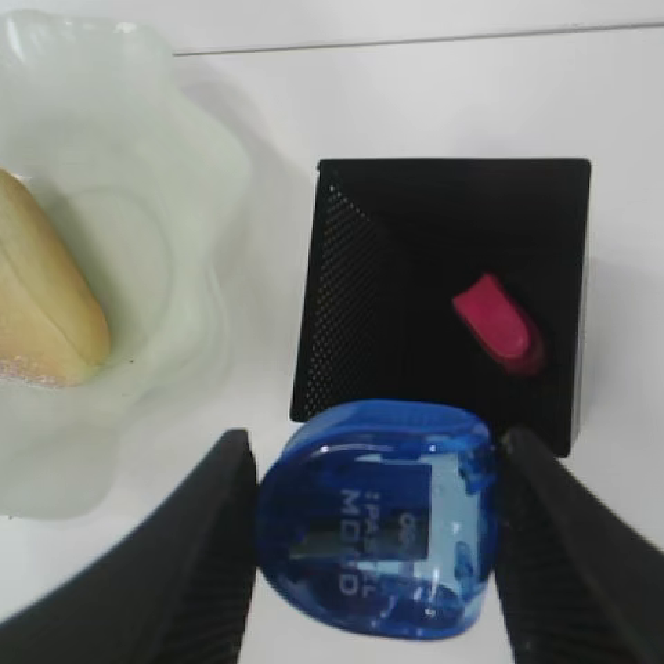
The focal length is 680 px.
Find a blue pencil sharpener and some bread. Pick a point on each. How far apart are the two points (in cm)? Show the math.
Blue pencil sharpener: pixel (378, 505), depth ≈ 10.2 cm
Bread: pixel (18, 311), depth ≈ 27.8 cm
Offset in the image plane ≈ 14.9 cm
Depth offset = 27.8 − 10.2 = 17.6 cm
Distance = √(offset in the image plane² + depth offset²) = √(14.9² + 17.6²) = 23.1 cm
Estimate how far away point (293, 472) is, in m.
0.103
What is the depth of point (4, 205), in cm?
29.6
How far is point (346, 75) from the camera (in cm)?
30.9
